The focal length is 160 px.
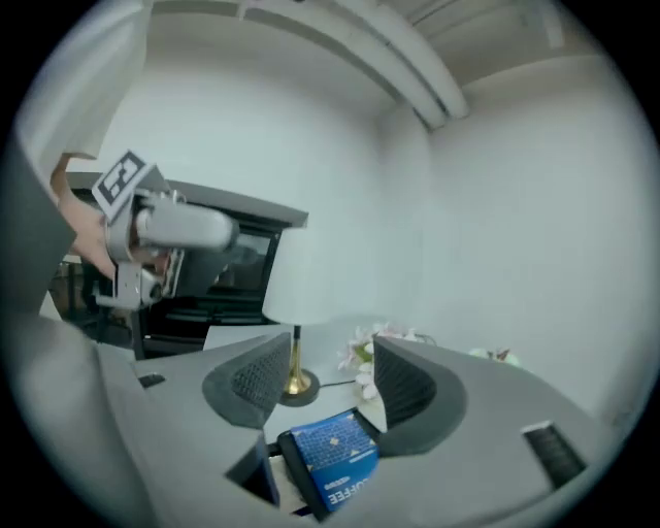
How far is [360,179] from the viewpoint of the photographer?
3.420 feet

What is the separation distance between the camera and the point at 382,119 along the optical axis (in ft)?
3.85

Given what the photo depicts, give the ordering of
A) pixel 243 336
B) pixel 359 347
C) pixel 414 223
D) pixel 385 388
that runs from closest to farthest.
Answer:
1. pixel 385 388
2. pixel 359 347
3. pixel 243 336
4. pixel 414 223

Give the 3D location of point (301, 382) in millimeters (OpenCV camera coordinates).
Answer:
(-71, 287, 307)

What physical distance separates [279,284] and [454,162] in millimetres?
1386

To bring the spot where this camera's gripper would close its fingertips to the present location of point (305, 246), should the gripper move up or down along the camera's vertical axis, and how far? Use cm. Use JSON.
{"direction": "up", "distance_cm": 7.8}

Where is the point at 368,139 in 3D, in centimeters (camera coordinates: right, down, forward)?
(31.5, -103.4, 111.2)

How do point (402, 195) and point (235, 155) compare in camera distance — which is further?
point (402, 195)

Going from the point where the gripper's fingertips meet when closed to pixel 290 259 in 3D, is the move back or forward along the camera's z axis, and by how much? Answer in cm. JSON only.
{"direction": "forward", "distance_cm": 17.1}

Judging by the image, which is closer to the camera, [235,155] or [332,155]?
[235,155]

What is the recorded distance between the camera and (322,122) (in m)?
0.87

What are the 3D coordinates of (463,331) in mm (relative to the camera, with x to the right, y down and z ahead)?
(811, 439, 735)

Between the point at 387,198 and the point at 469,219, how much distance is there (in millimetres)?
604

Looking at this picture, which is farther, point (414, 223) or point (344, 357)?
point (414, 223)

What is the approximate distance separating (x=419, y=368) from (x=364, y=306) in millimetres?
1046

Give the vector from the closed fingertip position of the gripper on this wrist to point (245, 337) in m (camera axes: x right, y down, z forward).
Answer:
(-0.338, 0.259, 0.433)

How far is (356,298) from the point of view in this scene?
100.8 cm

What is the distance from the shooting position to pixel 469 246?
0.78 m

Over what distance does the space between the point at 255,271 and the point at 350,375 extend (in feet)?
4.67

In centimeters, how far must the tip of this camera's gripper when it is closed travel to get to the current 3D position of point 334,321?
84.8

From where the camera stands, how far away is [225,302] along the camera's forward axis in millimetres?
1327

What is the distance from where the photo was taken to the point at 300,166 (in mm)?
800

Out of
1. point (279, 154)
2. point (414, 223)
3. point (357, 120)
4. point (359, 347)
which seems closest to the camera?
point (359, 347)

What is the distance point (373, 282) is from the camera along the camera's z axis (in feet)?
3.62

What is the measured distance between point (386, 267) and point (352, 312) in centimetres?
39.5

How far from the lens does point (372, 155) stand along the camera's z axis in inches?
44.48
